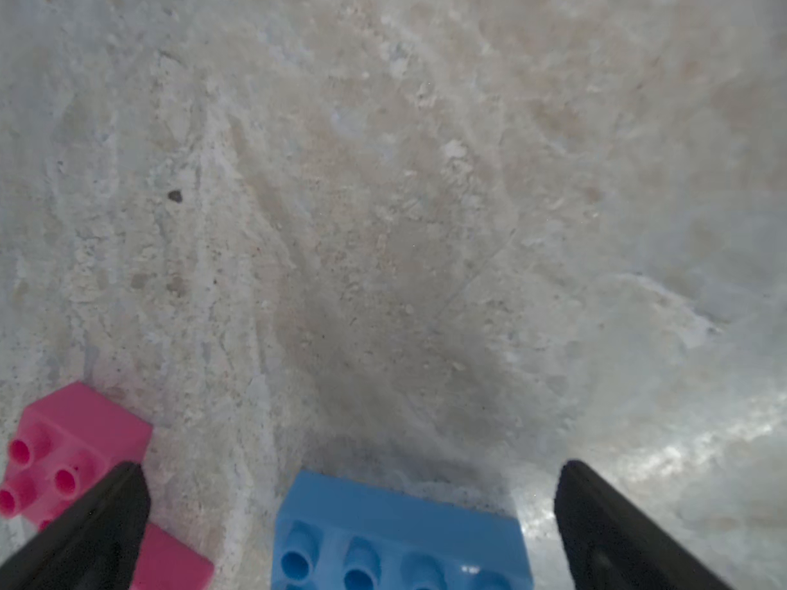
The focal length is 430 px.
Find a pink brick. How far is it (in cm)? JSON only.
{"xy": [76, 433], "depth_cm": 12.8}
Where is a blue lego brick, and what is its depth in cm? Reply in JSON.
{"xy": [371, 548], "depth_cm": 10.9}
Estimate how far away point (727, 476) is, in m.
0.106
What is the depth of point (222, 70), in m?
0.126
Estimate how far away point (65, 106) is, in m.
0.139
